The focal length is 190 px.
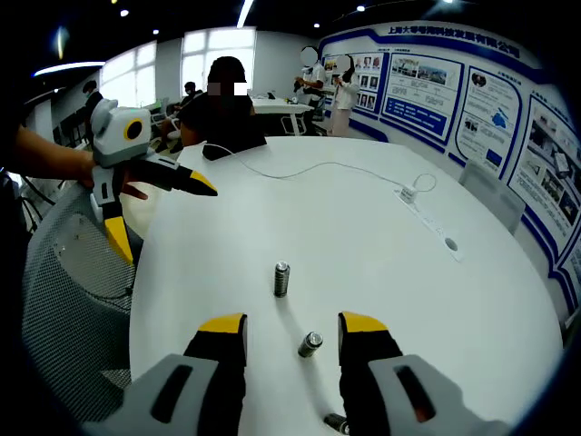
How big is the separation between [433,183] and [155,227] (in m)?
0.870

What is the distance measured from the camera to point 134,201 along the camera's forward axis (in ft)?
5.328

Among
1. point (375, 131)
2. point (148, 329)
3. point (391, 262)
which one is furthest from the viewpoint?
point (375, 131)

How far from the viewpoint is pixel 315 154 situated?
0.602 metres

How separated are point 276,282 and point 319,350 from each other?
9.1cm

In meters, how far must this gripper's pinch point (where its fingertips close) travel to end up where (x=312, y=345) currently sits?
0.039

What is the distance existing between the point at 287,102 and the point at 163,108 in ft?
8.938

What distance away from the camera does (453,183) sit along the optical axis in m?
0.658

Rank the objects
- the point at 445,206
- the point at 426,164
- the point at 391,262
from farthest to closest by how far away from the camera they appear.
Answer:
the point at 426,164
the point at 445,206
the point at 391,262

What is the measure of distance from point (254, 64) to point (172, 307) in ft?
15.351

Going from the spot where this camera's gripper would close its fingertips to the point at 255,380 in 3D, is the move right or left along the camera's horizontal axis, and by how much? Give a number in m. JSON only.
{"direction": "left", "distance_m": 0.043}

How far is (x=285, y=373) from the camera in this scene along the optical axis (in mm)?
152

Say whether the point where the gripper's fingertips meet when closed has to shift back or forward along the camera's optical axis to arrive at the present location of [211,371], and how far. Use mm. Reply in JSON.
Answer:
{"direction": "back", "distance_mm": 76}

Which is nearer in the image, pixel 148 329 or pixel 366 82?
pixel 148 329

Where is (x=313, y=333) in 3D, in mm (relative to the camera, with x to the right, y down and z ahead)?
(16, 90, 140)

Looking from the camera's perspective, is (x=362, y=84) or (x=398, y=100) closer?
(x=398, y=100)

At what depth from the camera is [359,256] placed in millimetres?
285

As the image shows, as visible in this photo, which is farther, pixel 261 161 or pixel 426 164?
pixel 426 164

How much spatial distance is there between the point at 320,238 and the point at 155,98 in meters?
4.913

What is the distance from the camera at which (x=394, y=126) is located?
213.6cm

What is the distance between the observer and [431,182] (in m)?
0.589

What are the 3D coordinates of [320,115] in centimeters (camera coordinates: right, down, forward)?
(50.7, -212.3, 326.5)

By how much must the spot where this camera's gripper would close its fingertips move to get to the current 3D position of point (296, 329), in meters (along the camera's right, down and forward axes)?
(-0.001, 0.056, 0.068)

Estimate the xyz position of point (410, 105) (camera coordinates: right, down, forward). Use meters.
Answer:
(1.483, -1.514, 1.739)

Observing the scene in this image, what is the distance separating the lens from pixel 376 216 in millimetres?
371

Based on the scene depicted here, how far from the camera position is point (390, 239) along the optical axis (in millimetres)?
321

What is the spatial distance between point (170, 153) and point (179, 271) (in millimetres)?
3378
